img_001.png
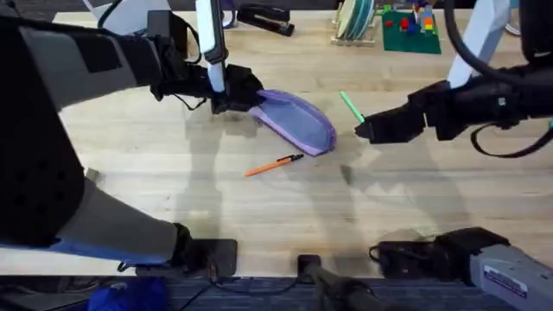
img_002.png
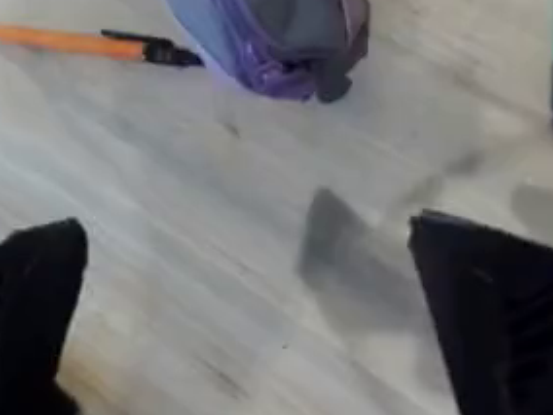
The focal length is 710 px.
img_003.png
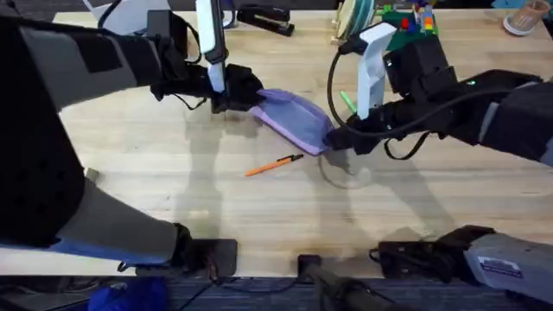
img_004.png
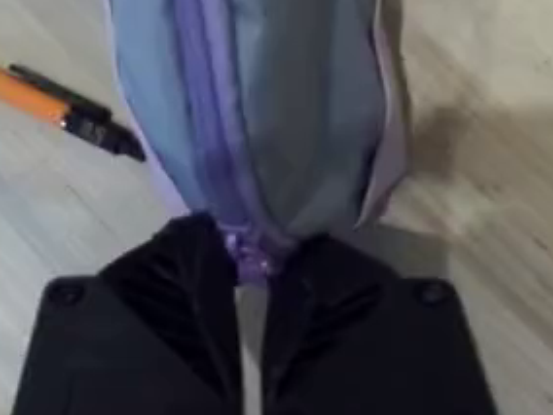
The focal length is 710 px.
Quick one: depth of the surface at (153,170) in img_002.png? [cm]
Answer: 40.4 centimetres
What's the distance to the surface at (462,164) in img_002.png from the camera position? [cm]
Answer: 34.7 centimetres
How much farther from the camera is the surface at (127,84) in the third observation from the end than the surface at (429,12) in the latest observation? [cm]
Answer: 17.3 centimetres
